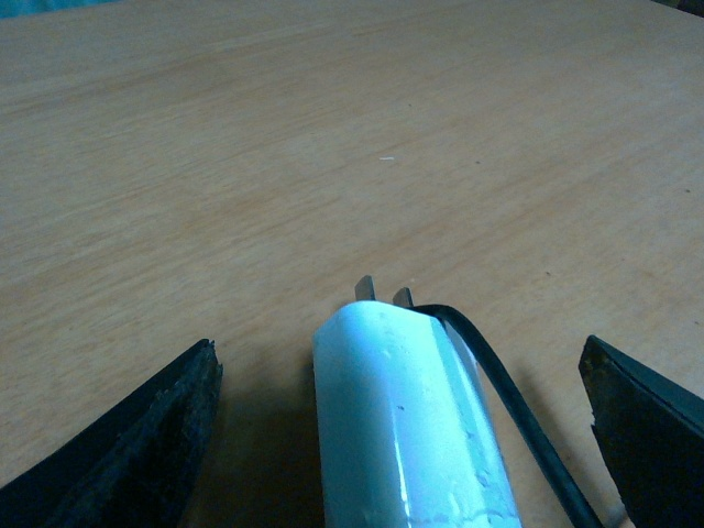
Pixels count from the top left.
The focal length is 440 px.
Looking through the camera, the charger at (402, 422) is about 81 millimeters away.
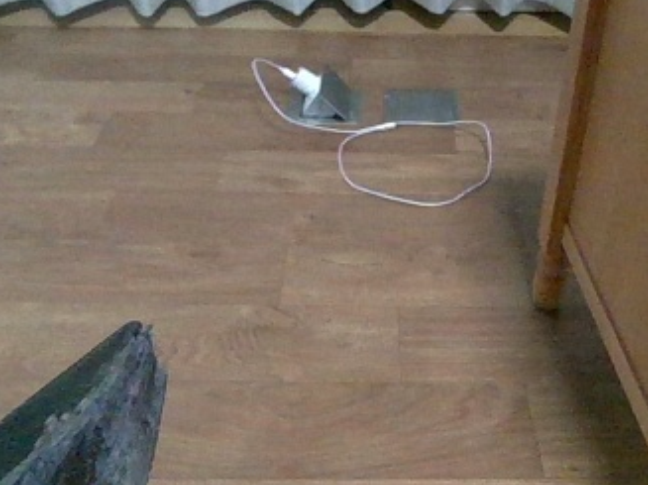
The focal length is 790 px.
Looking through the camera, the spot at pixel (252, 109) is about 1345 millimeters away.
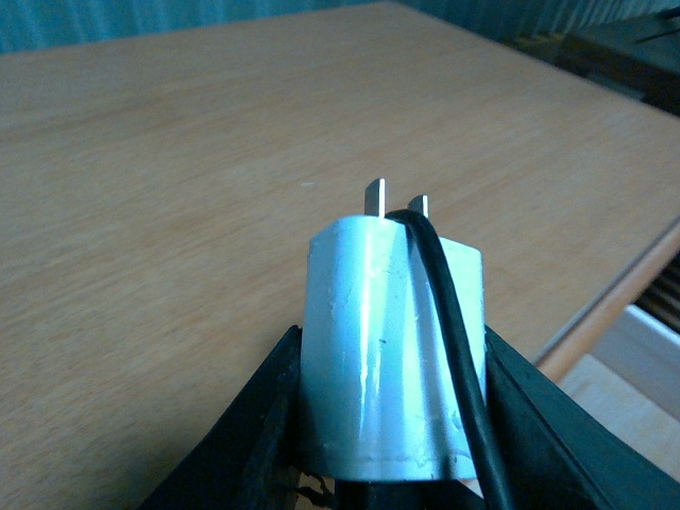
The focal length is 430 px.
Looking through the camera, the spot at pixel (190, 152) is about 254 millimeters away.
